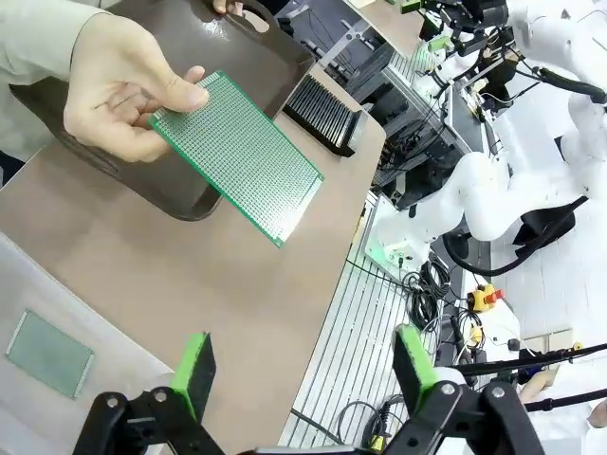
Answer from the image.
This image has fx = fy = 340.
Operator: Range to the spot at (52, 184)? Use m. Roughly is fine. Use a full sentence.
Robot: The depth of the spot at (52, 184) is 0.4 metres.
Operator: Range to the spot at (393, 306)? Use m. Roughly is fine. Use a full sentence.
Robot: Measured from the camera, the spot at (393, 306) is 1.0 metres away.
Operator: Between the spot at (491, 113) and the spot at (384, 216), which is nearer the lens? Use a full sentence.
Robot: Between the spot at (384, 216) and the spot at (491, 113), the lens is nearest to the spot at (384, 216).
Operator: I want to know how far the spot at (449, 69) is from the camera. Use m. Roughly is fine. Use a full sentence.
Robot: From the look of it, the spot at (449, 69) is 1.6 metres from the camera.
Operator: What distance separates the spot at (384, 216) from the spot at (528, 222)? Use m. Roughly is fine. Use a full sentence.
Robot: The distance of the spot at (384, 216) from the spot at (528, 222) is about 2.0 metres.
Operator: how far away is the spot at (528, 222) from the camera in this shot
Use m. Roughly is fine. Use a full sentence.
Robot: Looking through the camera, the spot at (528, 222) is about 2.4 metres away.
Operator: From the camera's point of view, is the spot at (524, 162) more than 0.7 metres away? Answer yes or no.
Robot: Yes.
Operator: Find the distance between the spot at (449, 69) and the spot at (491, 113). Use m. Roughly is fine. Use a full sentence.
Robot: Between the spot at (449, 69) and the spot at (491, 113), the distance is 1.2 metres.
